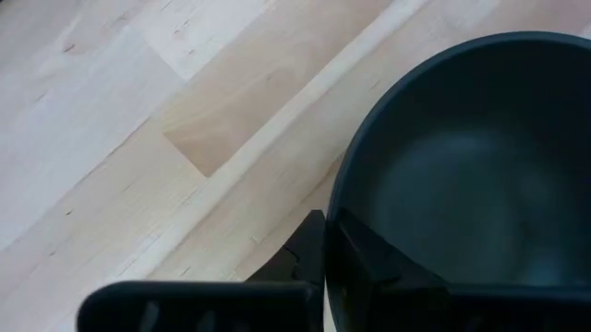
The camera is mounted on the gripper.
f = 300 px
In terms of distance from the camera, does pixel <67, 77> exceed pixel <308, 270>?
A. No B. Yes
Answer:
B.
Depth reading at pixel <311, 111>?
A. 31 cm B. 18 cm
Answer:
B.
What's the distance between pixel <308, 270> and pixel <311, 111>?
A. 13 cm B. 133 cm C. 28 cm D. 61 cm
Answer:
A.
Please report the distance between the lens and pixel <548, 231>.
A. 7 cm B. 14 cm C. 30 cm D. 3 cm
Answer:
B.
